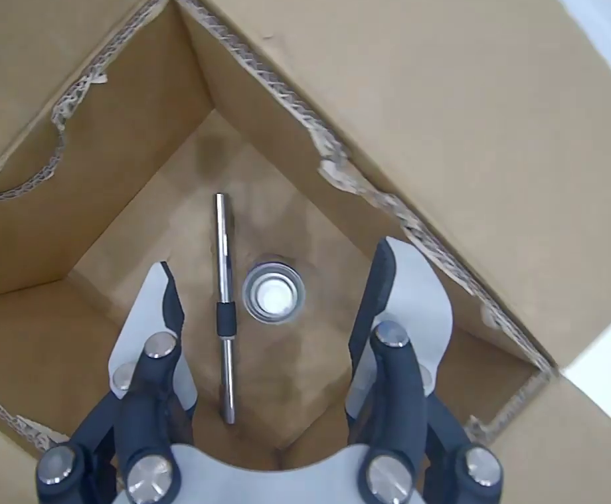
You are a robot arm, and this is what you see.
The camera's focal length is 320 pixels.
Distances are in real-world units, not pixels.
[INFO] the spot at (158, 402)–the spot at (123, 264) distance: 27 centimeters.
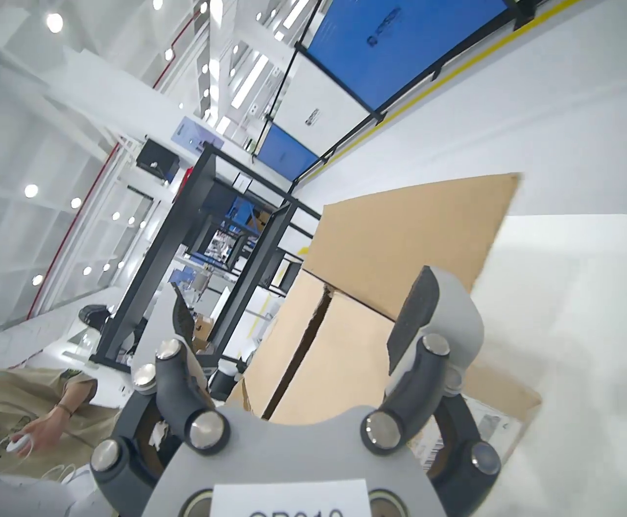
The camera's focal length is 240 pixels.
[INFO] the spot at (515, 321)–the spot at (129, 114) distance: 463 centimeters.
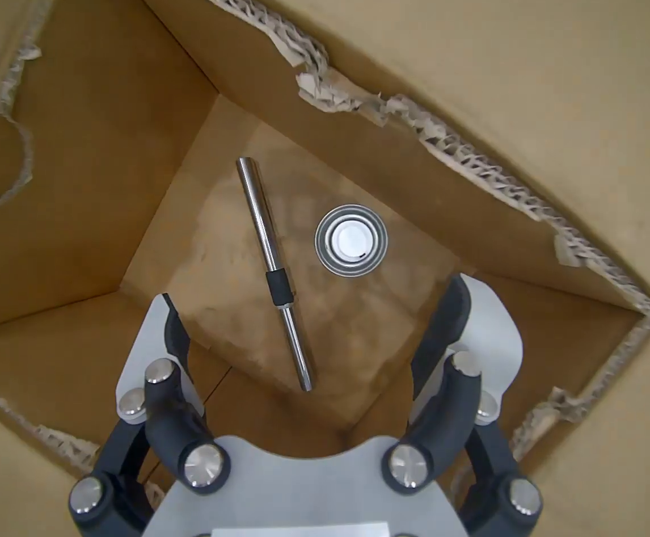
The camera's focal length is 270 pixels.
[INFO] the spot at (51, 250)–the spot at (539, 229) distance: 28 centimeters.
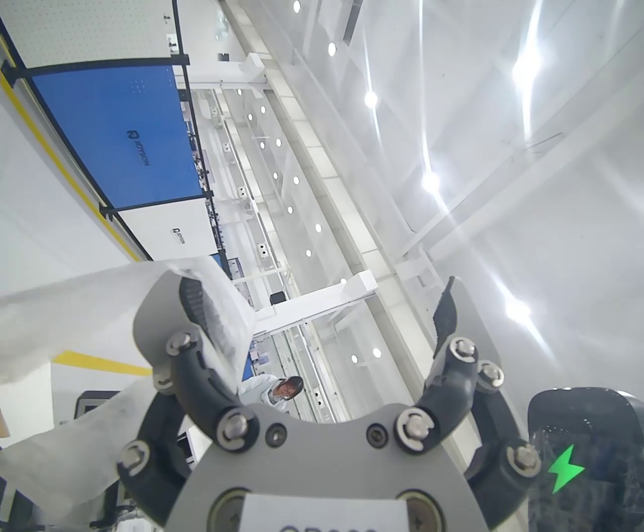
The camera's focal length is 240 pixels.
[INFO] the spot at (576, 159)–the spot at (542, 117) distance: 79 centimeters.
